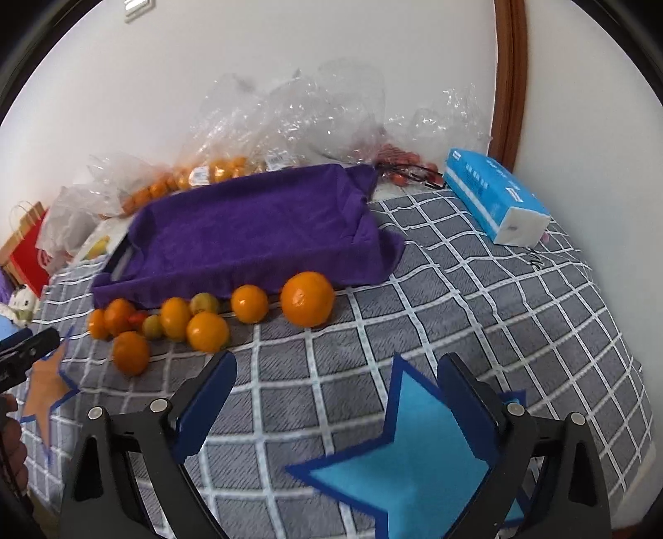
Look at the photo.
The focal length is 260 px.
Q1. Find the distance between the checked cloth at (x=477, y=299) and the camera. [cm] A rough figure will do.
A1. 20 cm

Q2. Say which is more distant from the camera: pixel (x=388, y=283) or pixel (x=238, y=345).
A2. pixel (x=388, y=283)

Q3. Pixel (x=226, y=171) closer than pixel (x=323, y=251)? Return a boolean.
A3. false

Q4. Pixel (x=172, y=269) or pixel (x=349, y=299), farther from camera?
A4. pixel (x=172, y=269)

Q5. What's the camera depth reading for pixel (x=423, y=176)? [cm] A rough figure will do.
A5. 37 cm

